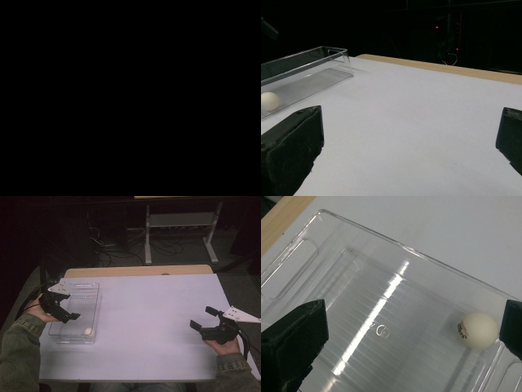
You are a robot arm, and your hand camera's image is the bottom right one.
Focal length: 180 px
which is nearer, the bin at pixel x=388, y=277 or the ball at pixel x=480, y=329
the ball
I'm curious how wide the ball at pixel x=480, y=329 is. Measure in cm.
roughly 3.7 cm
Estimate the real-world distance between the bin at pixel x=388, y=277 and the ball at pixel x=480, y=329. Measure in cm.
roughly 13.7 cm
